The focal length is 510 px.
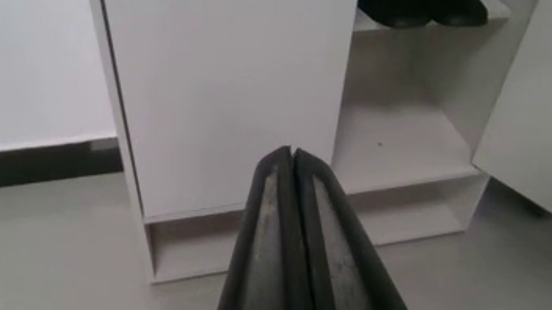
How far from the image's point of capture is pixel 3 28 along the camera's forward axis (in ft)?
2.60

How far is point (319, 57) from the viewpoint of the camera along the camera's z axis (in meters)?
0.66

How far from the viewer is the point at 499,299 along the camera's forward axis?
871 mm

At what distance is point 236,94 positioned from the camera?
67.1 centimetres

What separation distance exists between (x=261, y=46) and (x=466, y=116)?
0.44 meters

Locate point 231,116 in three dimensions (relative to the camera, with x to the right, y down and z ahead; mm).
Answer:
(-60, -51, 693)

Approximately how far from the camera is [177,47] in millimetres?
606

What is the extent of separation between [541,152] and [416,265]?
0.912ft

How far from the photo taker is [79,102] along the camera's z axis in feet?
2.98

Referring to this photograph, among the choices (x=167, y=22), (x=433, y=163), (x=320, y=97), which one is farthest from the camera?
(x=433, y=163)

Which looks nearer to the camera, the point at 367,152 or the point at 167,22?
the point at 167,22

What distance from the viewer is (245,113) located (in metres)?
0.70

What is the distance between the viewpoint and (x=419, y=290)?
0.87 metres

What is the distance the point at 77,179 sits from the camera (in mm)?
972

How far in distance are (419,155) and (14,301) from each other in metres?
0.71

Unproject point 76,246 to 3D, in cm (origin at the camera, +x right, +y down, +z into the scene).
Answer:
(-34.9, 16.0, 86.7)

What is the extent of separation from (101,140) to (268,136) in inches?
15.53

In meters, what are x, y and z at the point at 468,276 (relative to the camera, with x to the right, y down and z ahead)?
(0.338, 0.214, 0.899)

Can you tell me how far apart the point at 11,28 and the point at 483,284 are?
2.923 ft

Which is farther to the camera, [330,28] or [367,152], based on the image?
[367,152]

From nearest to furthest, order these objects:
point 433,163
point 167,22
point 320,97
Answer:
point 167,22 → point 320,97 → point 433,163

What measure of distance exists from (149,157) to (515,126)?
1.794 feet
